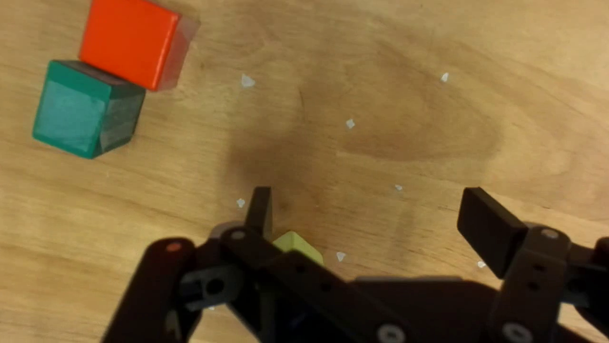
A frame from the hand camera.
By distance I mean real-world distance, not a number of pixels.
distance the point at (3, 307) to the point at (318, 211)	21.7 centimeters
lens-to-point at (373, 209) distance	22.1 centimeters
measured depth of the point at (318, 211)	22.0 centimeters
